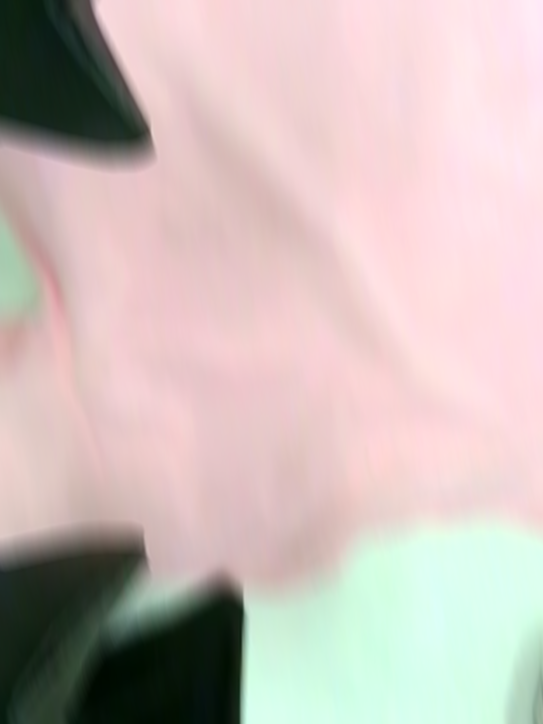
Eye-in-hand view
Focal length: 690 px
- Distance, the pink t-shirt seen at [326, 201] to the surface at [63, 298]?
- 15.1 cm
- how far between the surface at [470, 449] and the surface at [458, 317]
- 9.4 cm
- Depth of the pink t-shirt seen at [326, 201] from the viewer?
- 37.2 cm
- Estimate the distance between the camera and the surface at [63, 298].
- 36.1 cm
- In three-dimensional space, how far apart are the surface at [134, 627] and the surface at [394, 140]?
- 27.3 cm
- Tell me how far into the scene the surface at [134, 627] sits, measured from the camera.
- 23.1 cm
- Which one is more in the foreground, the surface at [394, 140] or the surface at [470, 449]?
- the surface at [394, 140]
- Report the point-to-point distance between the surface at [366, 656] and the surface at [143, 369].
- 28.3 cm
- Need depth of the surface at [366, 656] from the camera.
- 50.6 cm
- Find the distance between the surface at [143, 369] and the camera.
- 38.6 cm
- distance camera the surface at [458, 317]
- 41.8 cm
